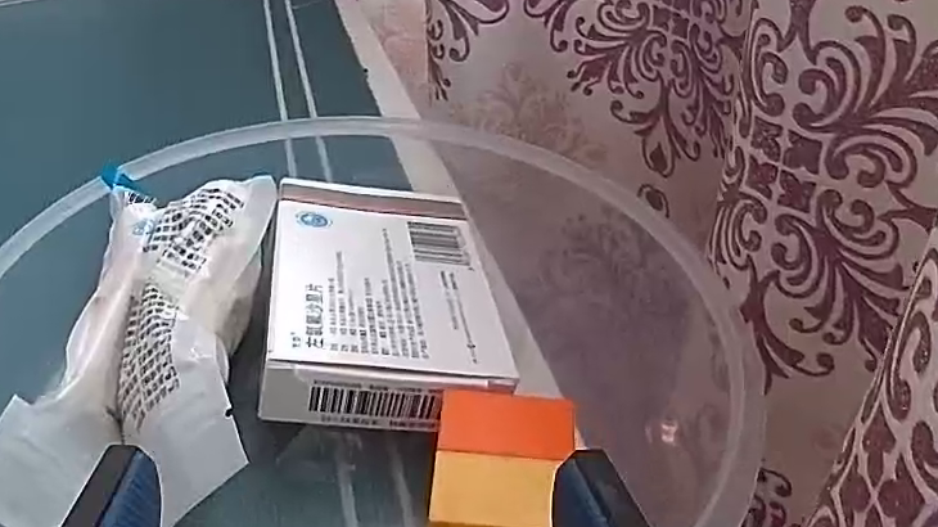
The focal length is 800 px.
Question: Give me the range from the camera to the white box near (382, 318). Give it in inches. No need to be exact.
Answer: Around 8 inches.

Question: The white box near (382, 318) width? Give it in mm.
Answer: Around 61 millimeters.

